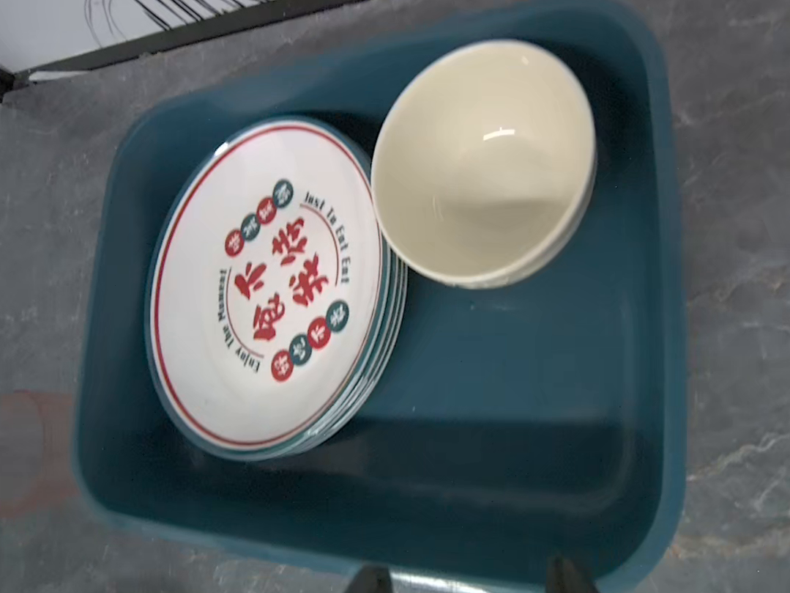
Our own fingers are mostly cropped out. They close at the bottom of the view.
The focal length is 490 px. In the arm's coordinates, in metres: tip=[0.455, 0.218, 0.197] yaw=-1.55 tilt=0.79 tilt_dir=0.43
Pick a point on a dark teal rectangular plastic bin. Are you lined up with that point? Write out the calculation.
Dark teal rectangular plastic bin: pixel (508, 454)
Spot straight below the gripper: (588, 487)
Error right in the image ≈ -0.042 m
Error up in the image ≈ 0.014 m
Image right, in the arm's axes = (cos(yaw), sin(yaw)) = (cos(-1.55), sin(-1.55)) = (0.021, -1.000)
Image up, in the arm's axes = (-sin(yaw), cos(yaw)) = (1.000, 0.021)
Move = error right * image right + error up * image up = -0.042 * (0.021, -1.000) + 0.014 * (1.000, 0.021) = (0.013, 0.042) m
Goal = tip + move = (0.455, 0.218) + (0.013, 0.042) = (0.468, 0.260) m
Length of the move = sqrt(0.013^2 + 0.042^2) = 0.044 m
Lined up (within 0.02 m)? 0.044 >= 0.02, so no
